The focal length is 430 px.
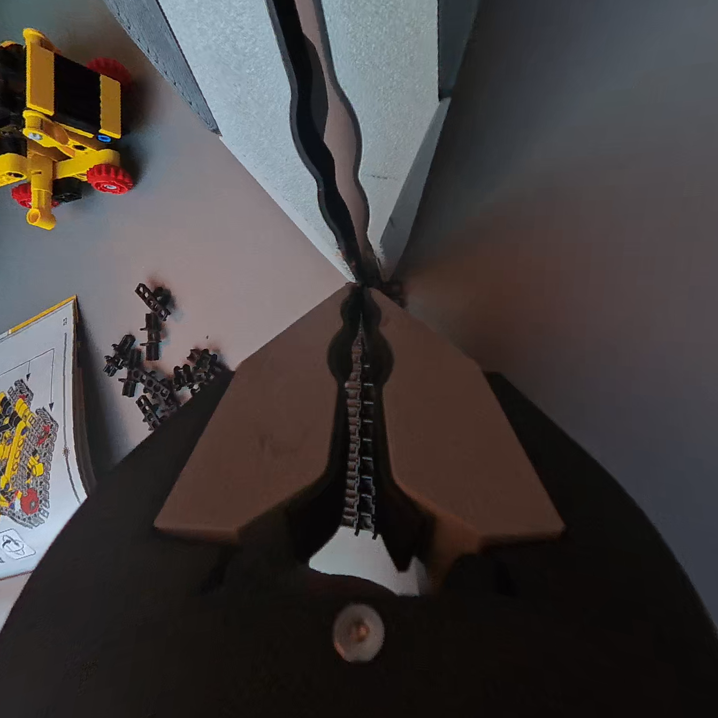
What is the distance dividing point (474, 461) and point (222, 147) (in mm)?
169

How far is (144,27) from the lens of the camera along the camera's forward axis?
0.313 ft

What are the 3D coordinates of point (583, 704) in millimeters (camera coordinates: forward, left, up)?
(47, -23, -35)

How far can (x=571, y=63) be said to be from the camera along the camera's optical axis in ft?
0.434

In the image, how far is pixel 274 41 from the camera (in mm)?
94

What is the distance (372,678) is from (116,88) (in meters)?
0.221

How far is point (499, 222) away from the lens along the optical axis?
141mm

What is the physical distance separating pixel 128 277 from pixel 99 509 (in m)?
0.157

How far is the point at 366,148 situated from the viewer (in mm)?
108

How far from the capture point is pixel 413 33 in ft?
0.291

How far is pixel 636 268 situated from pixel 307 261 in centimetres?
11.1

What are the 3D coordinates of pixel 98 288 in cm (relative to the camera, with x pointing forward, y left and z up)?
(20.4, 12.3, 3.5)

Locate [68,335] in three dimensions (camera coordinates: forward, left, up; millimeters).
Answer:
(204, 136, 12)

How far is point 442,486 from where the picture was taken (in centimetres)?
7.2

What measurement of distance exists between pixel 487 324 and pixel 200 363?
4.58 inches

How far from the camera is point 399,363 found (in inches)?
3.86

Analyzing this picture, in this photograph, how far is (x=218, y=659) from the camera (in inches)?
1.97
